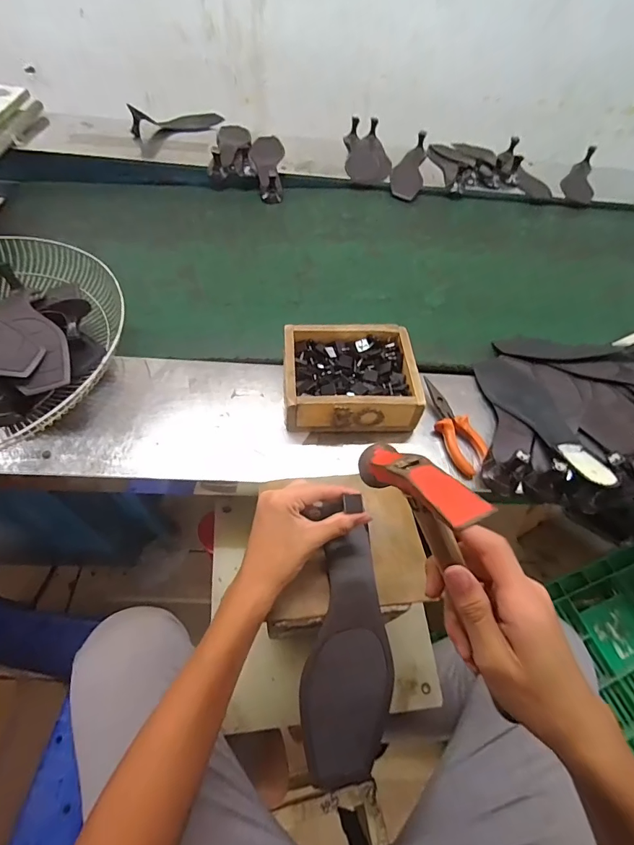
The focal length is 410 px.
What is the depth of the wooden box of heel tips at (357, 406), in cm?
57.9
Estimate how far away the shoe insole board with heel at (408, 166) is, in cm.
99.2
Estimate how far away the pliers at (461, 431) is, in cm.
56.5
